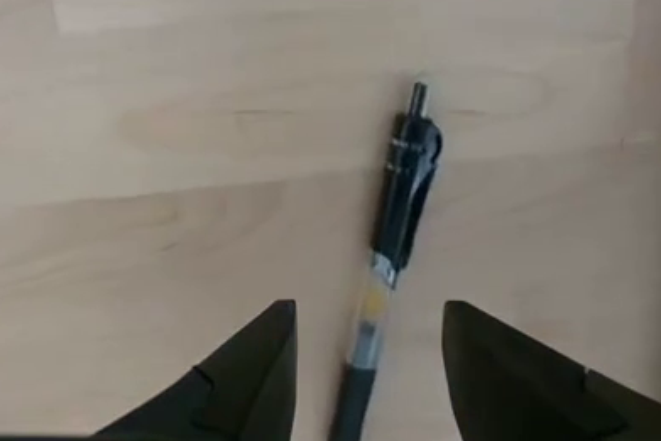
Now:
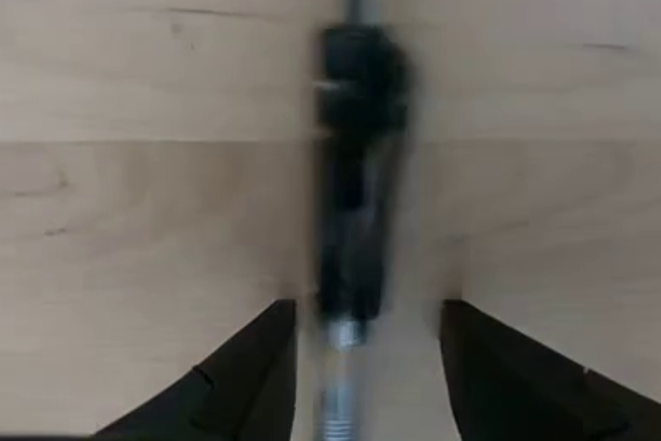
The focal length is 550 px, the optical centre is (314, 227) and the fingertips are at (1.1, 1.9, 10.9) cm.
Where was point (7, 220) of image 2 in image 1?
[136, 243]
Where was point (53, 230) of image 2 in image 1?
[167, 246]
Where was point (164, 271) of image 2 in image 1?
[236, 265]
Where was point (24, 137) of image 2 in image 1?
[151, 192]
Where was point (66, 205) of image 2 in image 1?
[174, 230]
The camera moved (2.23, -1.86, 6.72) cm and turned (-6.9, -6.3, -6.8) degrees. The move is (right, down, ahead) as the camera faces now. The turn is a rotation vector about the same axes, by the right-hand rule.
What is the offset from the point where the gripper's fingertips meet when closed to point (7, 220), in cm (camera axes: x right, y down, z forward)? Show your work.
In image 1: (136, 243)
Lens distortion: small
Corrected for the turn = (136, 243) rotated by (6.9, 6.3, 6.8) degrees = (203, 160)
Disparity in x = 203 - 7 = 196 px
Pixels from centre = 203 - 314 = -111 px
Depth = (focal length * move right - pixels from centre * move ahead) / disparity = (550 * 2.23 - (-111) * 6.72) / 196 = (1226.5 - (-745.92)) / 196 = 1972.42 / 196 = 10.1 cm
Right of the camera = (x - centre x) * depth / focal length = (7 - 314) * 10.1 / 550 = -5.6 cm
Down from the camera = (y - centre y) * depth / focal length = (220 - 227) * 10.1 / 550 = -0.1 cm
Offset = (right, down, depth) - fingertips = (-5.6, -0.1, 10.1) - (1.1, 1.9, 10.9) = (-6.7, -2.0, -0.8) cm
Between the fingers? no
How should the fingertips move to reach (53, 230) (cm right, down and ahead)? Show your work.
In image 1: (167, 246)
Lens distortion: small
Corrected for the turn = (167, 246) rotated by (6.9, 6.3, 6.8) degrees = (232, 166)
Disparity in x = 232 - 53 = 179 px
Pixels from centre = 232 - 314 = -82 px
Depth = (focal length * move right - pixels from centre * move ahead) / disparity = (550 * 2.23 - (-82) * 6.72) / 179 = (1226.5 - (-551.04)) / 179 = 1777.54 / 179 = 9.9 cm
Right of the camera = (x - centre x) * depth / focal length = (53 - 314) * 9.9 / 550 = -4.7 cm
Down from the camera = (y - centre y) * depth / focal length = (230 - 227) * 9.9 / 550 = 0.1 cm
Offset = (right, down, depth) - fingertips = (-4.7, 0.1, 9.9) - (1.1, 1.9, 10.9) = (-5.8, -1.8, -1.0) cm
Between the fingers? no
